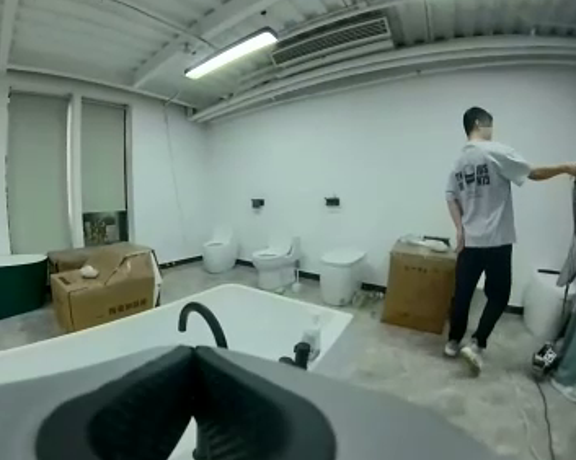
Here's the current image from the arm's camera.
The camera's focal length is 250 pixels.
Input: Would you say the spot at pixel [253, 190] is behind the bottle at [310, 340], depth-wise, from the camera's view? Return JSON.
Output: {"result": true}
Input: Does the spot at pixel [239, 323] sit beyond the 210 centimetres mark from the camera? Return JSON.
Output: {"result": false}
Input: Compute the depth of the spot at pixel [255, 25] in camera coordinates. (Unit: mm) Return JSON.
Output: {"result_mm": 2184}
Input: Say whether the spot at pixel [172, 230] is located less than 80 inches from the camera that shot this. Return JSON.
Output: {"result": false}
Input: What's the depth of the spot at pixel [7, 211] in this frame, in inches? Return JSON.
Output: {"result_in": 60.6}
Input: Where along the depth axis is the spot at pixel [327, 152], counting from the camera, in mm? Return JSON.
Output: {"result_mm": 3384}
